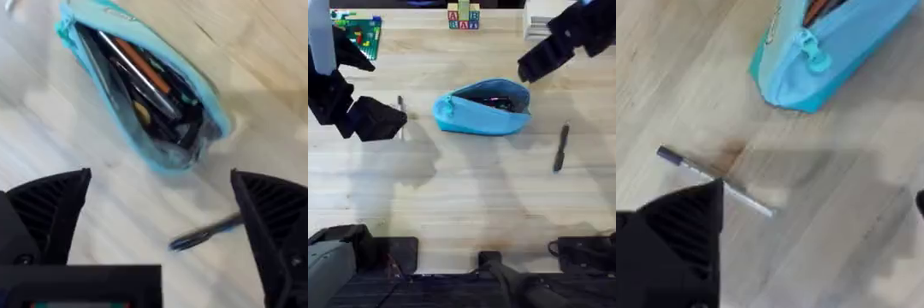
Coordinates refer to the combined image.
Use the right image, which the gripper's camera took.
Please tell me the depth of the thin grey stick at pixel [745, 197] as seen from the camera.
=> 16.1 in.
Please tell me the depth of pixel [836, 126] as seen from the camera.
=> 16.5 in.
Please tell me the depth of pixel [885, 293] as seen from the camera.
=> 15.9 in.
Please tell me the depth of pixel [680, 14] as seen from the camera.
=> 17.0 in.
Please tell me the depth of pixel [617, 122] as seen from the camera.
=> 16.5 in.
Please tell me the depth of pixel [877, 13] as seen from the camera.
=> 14.3 in.
